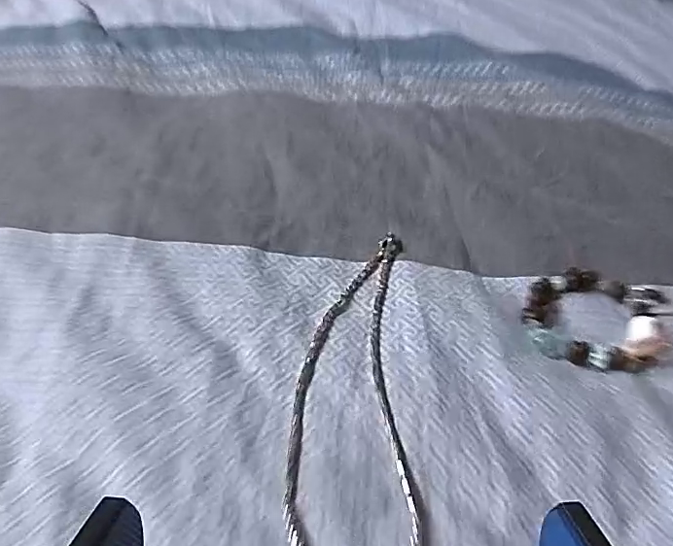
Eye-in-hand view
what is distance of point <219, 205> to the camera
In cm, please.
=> approximately 31.7 cm
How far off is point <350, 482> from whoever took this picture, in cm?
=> approximately 21.4 cm
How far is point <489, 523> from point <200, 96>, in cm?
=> approximately 32.3 cm
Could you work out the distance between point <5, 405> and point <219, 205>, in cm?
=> approximately 15.2 cm
